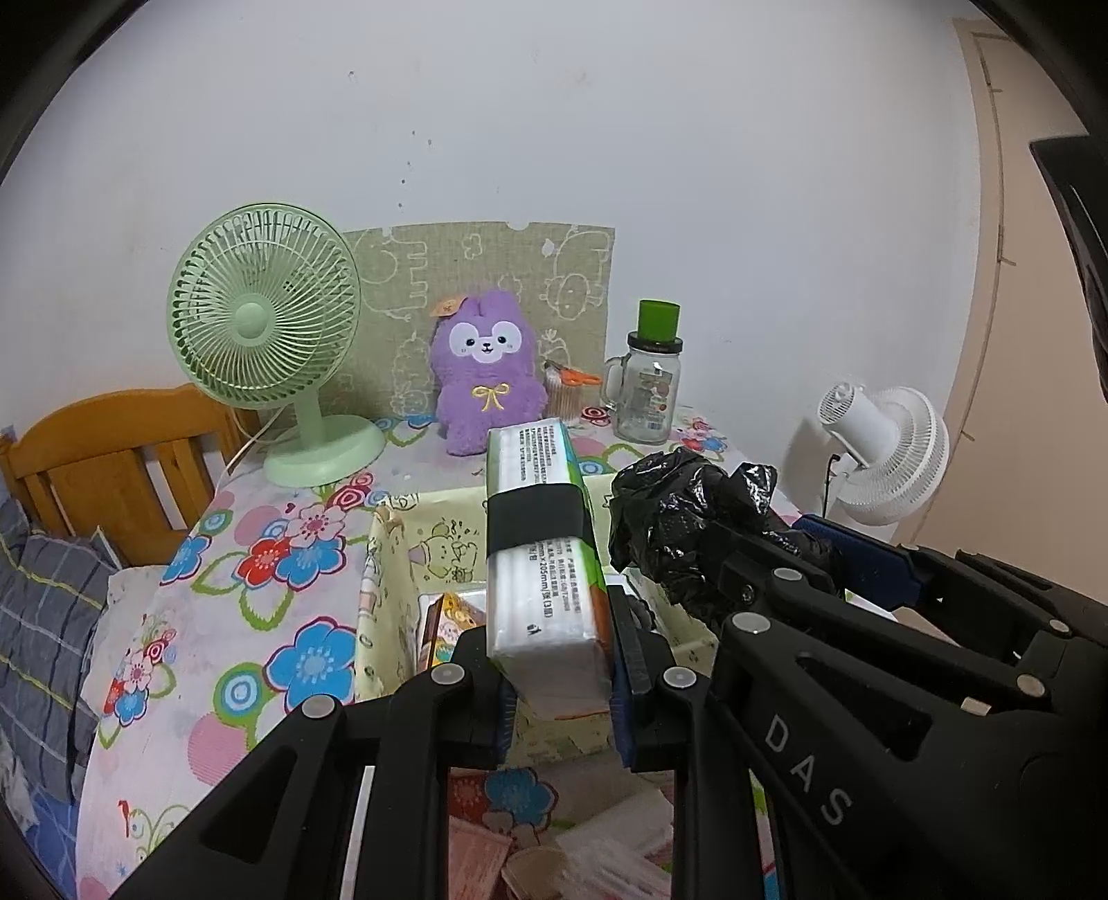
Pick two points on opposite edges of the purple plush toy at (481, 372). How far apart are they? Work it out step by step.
True size ≈ 12.1 cm
Edges: (439, 381), (534, 361)
Apparent size = √((534 - 439)² + (381 - 361)²) = 97 px
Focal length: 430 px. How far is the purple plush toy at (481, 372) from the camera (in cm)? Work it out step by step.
Depth = focal length × true size / apparent size = 430 × 12.1 / 97 = 53.6 cm
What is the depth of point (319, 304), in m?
0.325
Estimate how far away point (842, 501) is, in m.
0.682
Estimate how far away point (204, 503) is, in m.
0.561
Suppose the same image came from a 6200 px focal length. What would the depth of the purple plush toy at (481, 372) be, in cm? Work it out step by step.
Depth = focal length × true size / apparent size = 6200 × 12.1 / 97 = 773.4 cm
